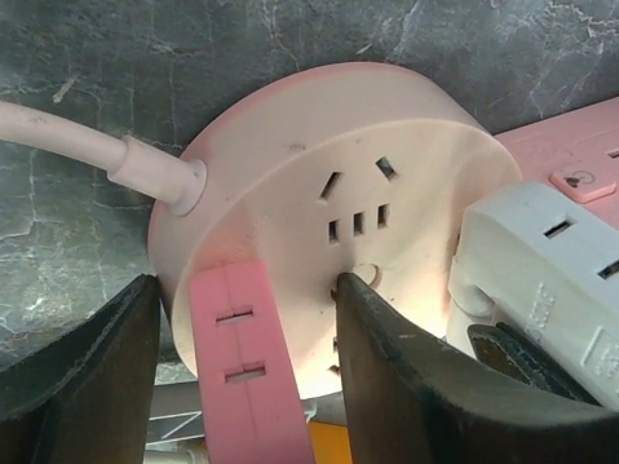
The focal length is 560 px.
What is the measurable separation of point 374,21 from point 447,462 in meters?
0.10

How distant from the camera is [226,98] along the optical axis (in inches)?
5.16

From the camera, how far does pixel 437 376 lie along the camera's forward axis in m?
0.08

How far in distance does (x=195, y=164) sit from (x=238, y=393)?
0.05 metres

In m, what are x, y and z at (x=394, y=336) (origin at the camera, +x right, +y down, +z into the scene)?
(0.015, 0.018, 0.101)

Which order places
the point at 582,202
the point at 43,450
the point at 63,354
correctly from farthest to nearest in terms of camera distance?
the point at 582,202
the point at 63,354
the point at 43,450

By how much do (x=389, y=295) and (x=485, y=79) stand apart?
0.216 feet

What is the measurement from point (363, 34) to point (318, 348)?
0.08 m

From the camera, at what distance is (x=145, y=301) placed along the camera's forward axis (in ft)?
0.39

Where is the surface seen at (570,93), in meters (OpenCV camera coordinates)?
(0.079, -0.042, 0.177)

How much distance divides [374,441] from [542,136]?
0.373 feet

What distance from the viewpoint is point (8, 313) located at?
0.483ft

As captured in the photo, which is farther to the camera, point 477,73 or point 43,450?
point 477,73

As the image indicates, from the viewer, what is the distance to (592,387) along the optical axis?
12.0 cm

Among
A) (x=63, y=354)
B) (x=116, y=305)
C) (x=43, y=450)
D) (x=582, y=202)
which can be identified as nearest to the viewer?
(x=43, y=450)

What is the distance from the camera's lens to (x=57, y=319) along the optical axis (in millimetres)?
156

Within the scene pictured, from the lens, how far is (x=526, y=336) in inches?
5.24

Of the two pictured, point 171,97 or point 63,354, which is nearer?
point 63,354

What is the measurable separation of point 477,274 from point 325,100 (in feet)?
0.19

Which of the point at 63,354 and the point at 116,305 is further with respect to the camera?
the point at 116,305

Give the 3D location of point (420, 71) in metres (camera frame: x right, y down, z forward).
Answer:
(0.029, -0.042, 0.149)

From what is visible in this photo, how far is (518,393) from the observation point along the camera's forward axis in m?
0.08

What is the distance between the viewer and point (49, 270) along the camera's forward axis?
143 mm
